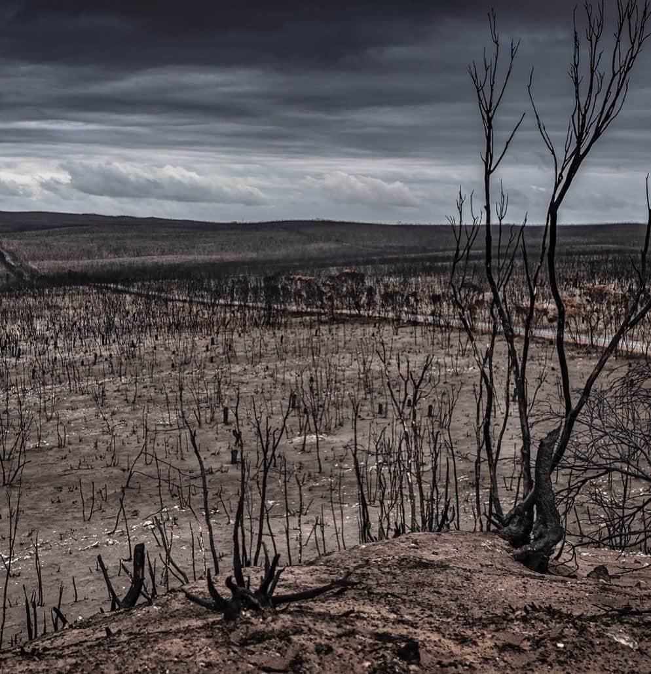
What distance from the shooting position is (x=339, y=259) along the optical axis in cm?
6469

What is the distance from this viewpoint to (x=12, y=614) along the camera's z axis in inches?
207

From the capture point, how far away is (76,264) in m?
59.4

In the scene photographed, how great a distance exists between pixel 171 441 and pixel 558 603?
6801 mm

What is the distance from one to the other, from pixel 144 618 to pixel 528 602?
1.64 meters

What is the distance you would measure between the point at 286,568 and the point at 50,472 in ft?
18.0

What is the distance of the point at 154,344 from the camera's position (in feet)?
52.9

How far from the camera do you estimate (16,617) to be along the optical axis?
17.1 ft

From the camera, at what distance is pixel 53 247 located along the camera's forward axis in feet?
251

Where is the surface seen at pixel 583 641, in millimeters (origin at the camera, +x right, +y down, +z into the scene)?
(1016, 1201, 3041)

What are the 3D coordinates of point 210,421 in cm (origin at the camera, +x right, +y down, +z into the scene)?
(-153, 112, 1024)

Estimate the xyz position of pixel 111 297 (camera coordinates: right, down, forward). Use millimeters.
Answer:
(-7449, -1365, 26781)

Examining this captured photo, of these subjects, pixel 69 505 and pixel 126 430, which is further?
pixel 126 430

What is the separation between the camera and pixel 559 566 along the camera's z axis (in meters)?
4.84

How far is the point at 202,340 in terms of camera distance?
16797 mm

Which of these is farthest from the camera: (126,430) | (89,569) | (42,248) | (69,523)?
(42,248)

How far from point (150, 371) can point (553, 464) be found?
32.7ft

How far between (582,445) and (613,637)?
22.1 ft

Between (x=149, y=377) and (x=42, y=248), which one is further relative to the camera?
(x=42, y=248)

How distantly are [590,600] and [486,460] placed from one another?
396cm

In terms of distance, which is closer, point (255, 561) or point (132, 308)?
point (255, 561)

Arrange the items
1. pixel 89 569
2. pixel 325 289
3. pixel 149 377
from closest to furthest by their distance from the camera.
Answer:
pixel 89 569
pixel 149 377
pixel 325 289

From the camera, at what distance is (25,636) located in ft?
16.0
